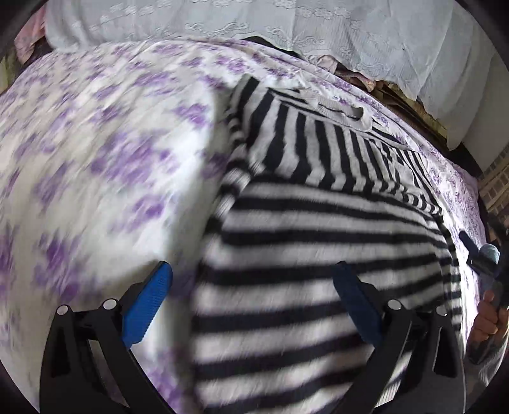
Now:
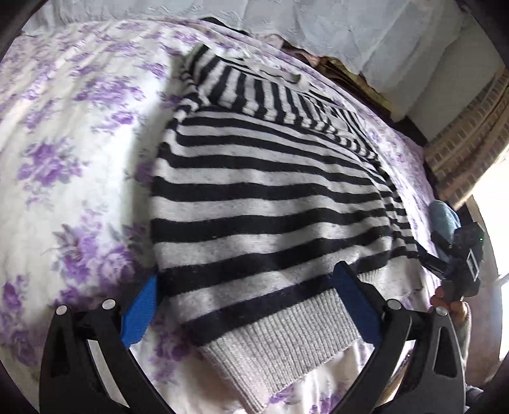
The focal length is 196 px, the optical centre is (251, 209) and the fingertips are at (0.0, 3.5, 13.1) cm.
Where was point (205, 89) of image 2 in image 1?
[259, 152]
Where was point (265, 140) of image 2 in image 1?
[332, 229]
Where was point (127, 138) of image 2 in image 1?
[157, 241]
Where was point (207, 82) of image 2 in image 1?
[260, 140]
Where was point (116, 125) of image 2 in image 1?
[140, 222]
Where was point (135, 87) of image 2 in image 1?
[167, 149]
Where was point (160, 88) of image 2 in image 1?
[201, 143]
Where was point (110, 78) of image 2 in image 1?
[134, 134]
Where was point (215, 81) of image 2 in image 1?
[270, 137]
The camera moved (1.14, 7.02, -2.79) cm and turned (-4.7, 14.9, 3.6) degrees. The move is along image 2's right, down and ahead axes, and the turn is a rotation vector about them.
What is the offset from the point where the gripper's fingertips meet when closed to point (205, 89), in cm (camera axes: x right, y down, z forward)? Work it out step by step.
Same point in image 1: (259, 152)
Lens distortion: too large to triangulate
Depth ≈ 17.8 cm
Right of the camera ≈ -4.9 cm
Down from the camera ≈ -12.9 cm
Offset = (right, down, depth) − fingertips = (-4.9, -12.9, 17.8) − (0.0, 3.5, 13.1) = (-4.9, -16.4, 4.7) cm
If I closed now, would that point be between the fingertips? no
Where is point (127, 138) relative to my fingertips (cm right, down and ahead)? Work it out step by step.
Same point in image 1: (157, 241)
Lens distortion: too large to triangulate
Depth ≈ 12.0 cm
Right of the camera ≈ -9.4 cm
Down from the camera ≈ -5.4 cm
Offset = (right, down, depth) − fingertips = (-9.4, -5.4, 12.0) − (0.0, 3.5, 13.1) = (-9.4, -8.9, -1.1) cm
If I closed now, would that point be between the fingertips? no
